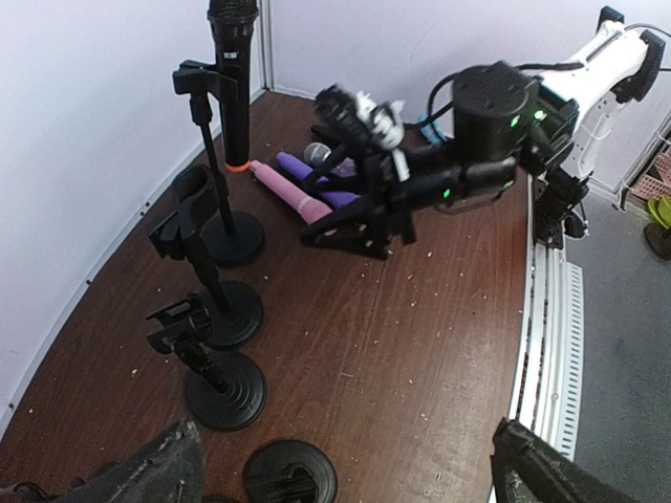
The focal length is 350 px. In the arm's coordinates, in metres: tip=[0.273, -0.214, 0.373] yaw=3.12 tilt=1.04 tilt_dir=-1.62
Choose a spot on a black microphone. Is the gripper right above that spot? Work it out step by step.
Black microphone: pixel (232, 18)
Going straight down, the gripper lands at: (335, 471)
Gap right in the image ≈ -0.106 m
Gap up in the image ≈ 0.315 m
Image right, in the arm's axes = (cos(yaw), sin(yaw)) = (cos(3.12), sin(3.12)) = (-1.000, 0.022)
Image up, in the arm's axes = (-sin(yaw), cos(yaw)) = (-0.022, -1.000)
Move = gap right * image right + gap up * image up = -0.106 * (-1.000, 0.022) + 0.315 * (-0.022, -1.000) = (0.099, -0.317) m
Target = tip + move = (0.273, -0.214) + (0.099, -0.317) = (0.372, -0.531) m
Length of the move = sqrt(0.099^2 + (-0.317)^2) = 0.332 m
Lined up (within 0.02 m)? 0.332 >= 0.02, so no
